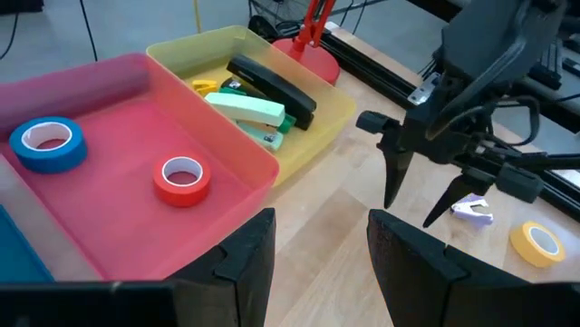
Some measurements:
Between the blue tape roll near 49,143 and the spot at pixel 83,23, the one that comes first in depth is the blue tape roll near 49,143.
The segment joining the blue tape roll near 49,143 and the spot at pixel 524,32 has a length of 450 mm.
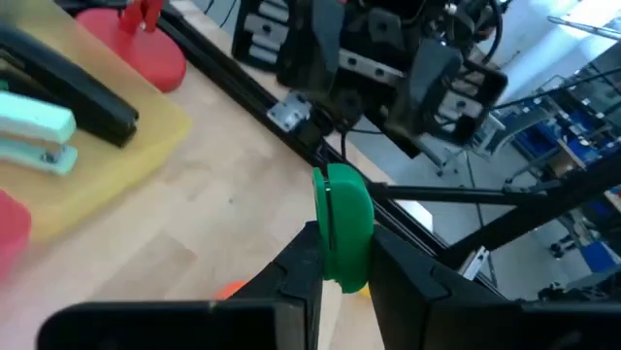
Between the spot at pixel 460,120 and the green stapler remover near 342,228, the one that comes first in depth is the green stapler remover near 342,228.
The segment joining the spot at pixel 181,233 and the green stapler remover near 342,228 has a length of 301 mm.
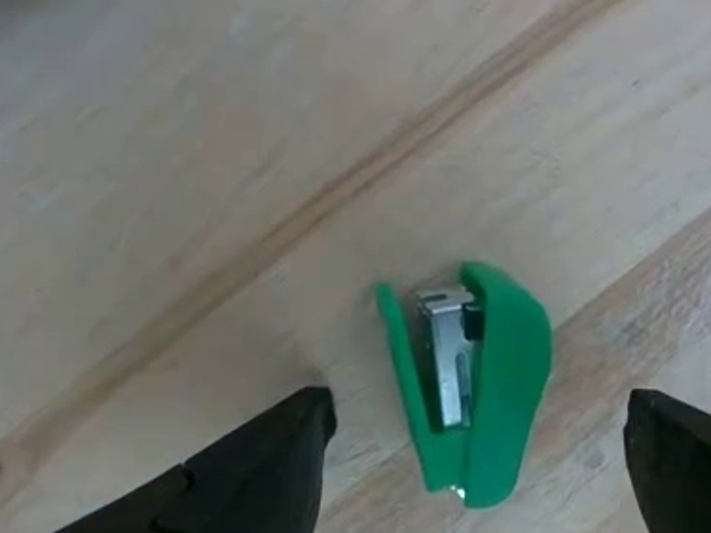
The segment joining the small green stapler near 469,382 and the spot at pixel 114,456 has a length of 58 mm.
